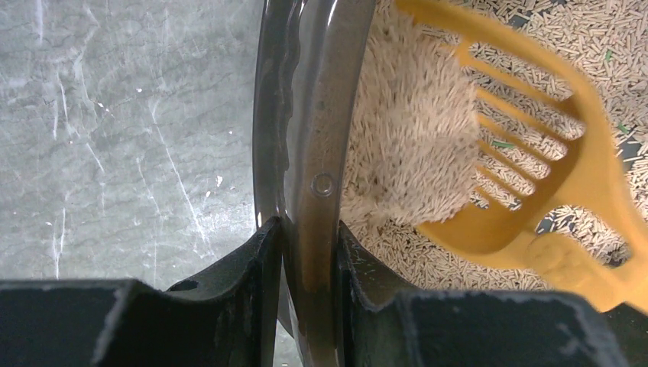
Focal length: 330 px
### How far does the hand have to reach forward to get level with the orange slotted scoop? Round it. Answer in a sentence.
Ignoring sideways offset, the orange slotted scoop is ahead of the fingertips along the approach axis by 4cm.

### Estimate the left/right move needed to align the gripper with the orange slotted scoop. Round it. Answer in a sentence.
Compared with the fingertips, the orange slotted scoop sits off to the side by 12cm to the right.

